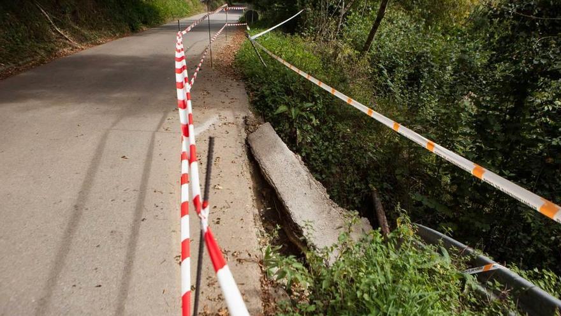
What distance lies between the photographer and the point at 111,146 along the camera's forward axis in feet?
15.7

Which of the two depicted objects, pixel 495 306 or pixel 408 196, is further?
pixel 408 196

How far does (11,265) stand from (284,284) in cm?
233

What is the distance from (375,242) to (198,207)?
5.66 feet

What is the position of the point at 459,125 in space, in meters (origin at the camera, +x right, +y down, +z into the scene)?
(3.03, -0.55, 5.70)

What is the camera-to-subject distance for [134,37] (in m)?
14.4

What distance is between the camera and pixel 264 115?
663 centimetres

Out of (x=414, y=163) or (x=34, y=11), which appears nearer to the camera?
(x=414, y=163)

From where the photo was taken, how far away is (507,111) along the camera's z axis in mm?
5332

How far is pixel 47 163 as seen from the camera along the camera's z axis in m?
4.30

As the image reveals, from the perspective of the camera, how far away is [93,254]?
299 cm

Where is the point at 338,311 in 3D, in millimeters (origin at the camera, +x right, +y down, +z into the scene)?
(426, 1118, 2457)

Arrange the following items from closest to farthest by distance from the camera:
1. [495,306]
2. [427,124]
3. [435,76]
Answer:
1. [495,306]
2. [427,124]
3. [435,76]

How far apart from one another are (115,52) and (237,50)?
13.0 ft

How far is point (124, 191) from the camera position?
3.88 metres

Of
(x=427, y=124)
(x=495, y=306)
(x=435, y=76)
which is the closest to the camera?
(x=495, y=306)

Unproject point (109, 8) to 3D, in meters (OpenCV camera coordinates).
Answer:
(-8.27, -7.23, 16.30)

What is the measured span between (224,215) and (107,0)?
1694cm

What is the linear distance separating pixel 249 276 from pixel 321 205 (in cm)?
198

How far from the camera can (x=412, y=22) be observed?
1448cm

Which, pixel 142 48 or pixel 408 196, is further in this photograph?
pixel 142 48

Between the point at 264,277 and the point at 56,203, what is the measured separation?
94.2 inches

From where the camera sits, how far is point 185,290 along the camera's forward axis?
193 cm
